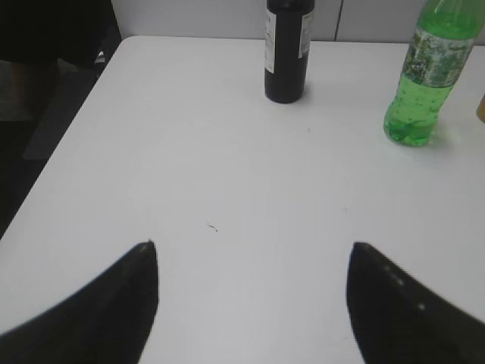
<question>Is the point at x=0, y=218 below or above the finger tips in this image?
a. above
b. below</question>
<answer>a</answer>
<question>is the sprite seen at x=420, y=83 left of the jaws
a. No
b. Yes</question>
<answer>a</answer>
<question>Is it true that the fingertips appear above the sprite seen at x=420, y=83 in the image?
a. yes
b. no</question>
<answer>b</answer>
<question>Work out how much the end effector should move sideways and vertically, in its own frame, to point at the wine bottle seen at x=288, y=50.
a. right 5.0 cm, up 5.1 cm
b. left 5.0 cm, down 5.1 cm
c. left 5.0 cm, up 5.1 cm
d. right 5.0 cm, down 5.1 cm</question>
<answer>a</answer>
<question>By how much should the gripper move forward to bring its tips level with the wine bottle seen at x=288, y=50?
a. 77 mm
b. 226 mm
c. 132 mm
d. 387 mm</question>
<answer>d</answer>
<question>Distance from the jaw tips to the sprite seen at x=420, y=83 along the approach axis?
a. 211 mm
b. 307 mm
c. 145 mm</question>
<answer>b</answer>
